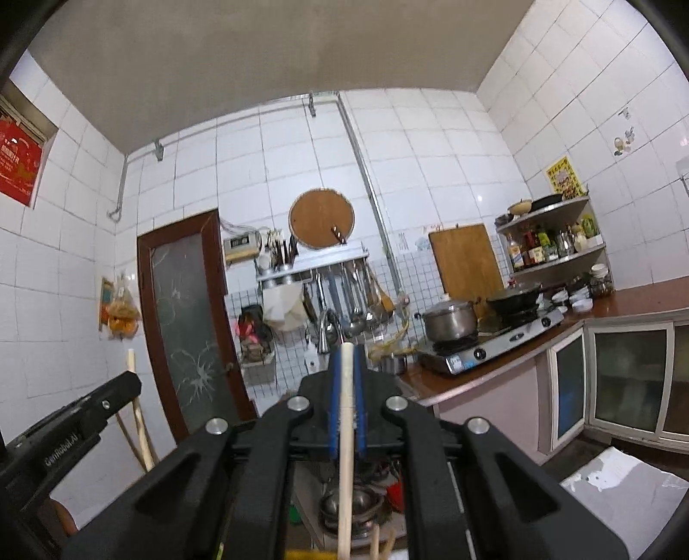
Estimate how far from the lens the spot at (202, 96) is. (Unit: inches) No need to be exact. approximately 50 in
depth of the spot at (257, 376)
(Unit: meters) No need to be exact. approximately 1.32 m
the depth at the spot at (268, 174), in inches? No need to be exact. approximately 59 in
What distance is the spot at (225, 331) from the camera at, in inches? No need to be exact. approximately 53 in
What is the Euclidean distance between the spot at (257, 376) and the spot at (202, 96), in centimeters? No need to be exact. approximately 184 cm
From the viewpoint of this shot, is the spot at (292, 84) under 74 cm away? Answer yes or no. no
